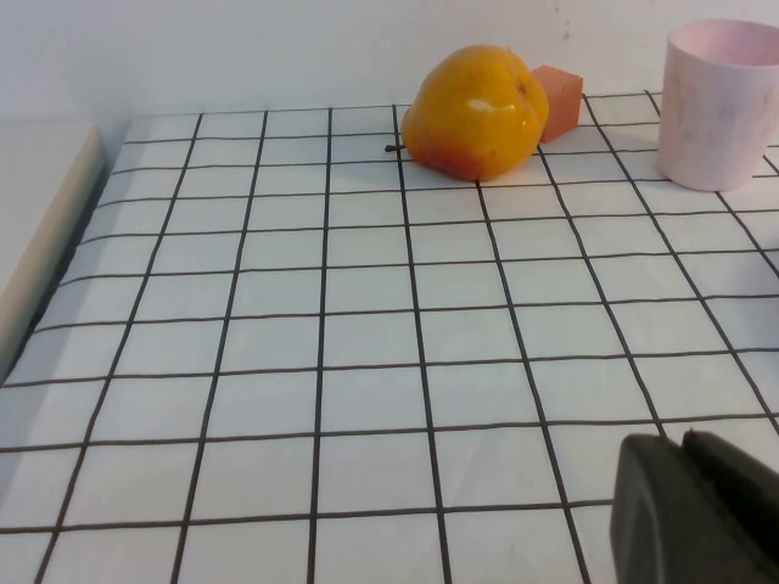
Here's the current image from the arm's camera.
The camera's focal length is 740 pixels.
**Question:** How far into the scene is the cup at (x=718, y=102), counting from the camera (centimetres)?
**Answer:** 43.0 centimetres

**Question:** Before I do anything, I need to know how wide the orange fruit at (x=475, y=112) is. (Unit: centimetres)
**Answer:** 8.2 centimetres

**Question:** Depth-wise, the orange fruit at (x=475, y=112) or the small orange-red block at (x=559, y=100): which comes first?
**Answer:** the orange fruit

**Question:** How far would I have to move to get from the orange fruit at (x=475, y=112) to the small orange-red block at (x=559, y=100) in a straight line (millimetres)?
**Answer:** 103 millimetres

